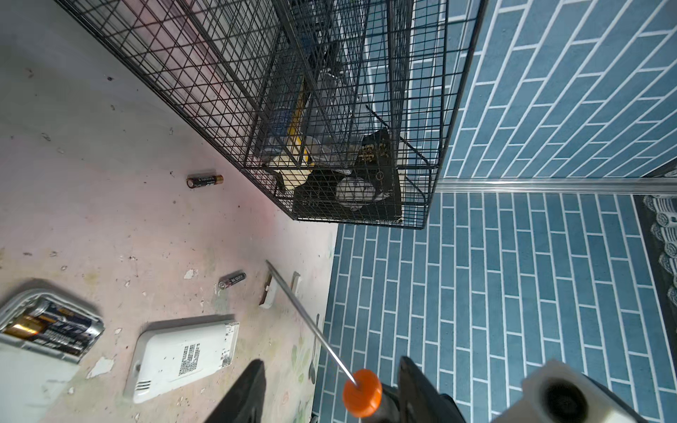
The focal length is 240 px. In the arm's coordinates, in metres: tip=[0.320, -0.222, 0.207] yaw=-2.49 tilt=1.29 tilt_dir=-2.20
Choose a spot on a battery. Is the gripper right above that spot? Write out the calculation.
Battery: at (198, 181)
Going straight down, the gripper lands at: (26, 303)
Gap right in the picture ≈ 0.129 m
Gap up in the picture ≈ 0.069 m
Picture right, in the arm's axes = (cos(yaw), sin(yaw)) = (cos(-2.49), sin(-2.49)) = (-0.795, -0.606)
Picture up, in the arm's axes = (-sin(yaw), cos(yaw)) = (0.606, -0.795)
Move = gap right × picture right + gap up × picture up = 0.129 × (-0.795, -0.606) + 0.069 × (0.606, -0.795) = (-0.061, -0.133) m
Target = tip + move = (0.320, -0.222) + (-0.061, -0.133) = (0.259, -0.355) m
Length of the move = √((-0.061)² + (-0.133)²) = 0.146 m
Lined up (within 0.02 m)? 0.146 ≥ 0.02, so no
